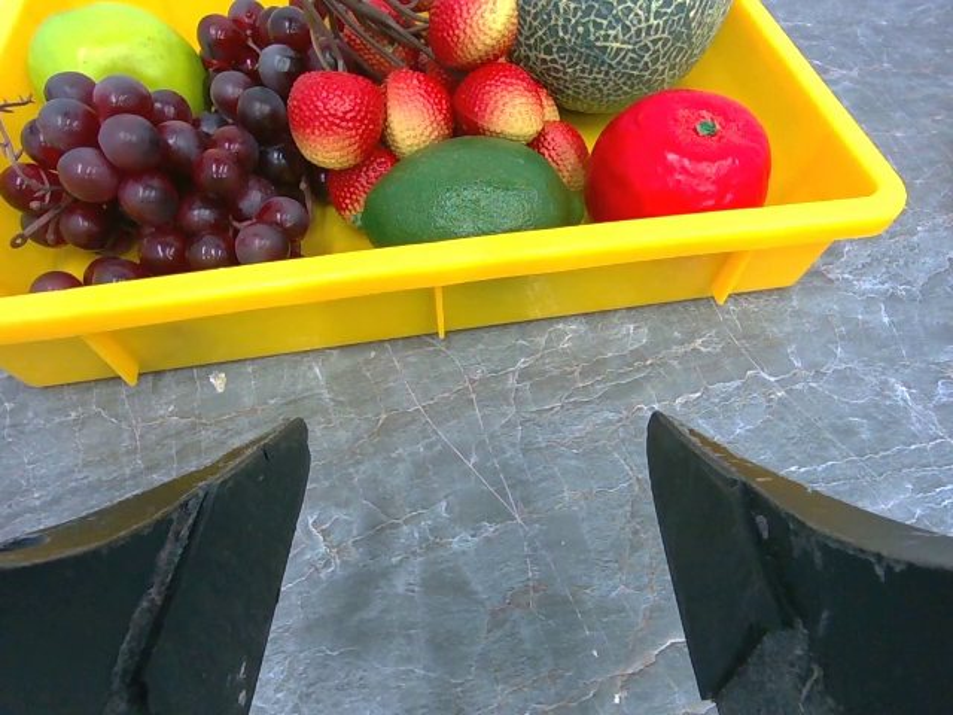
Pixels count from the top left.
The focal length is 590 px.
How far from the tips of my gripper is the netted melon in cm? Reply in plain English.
The netted melon sits 20.6 centimeters from the gripper's fingertips.
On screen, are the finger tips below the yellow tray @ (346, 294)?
Yes.
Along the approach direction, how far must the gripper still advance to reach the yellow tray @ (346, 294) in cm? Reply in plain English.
The yellow tray lies ahead of the gripper tips, along the gripper axis, by 6.8 centimeters.
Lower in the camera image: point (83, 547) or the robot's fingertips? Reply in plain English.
In the camera image, point (83, 547) appears lower than the robot's fingertips.
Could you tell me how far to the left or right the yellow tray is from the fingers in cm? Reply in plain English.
The sideways correction needed to align the end effector with the yellow tray is 4.6 centimeters to the left.
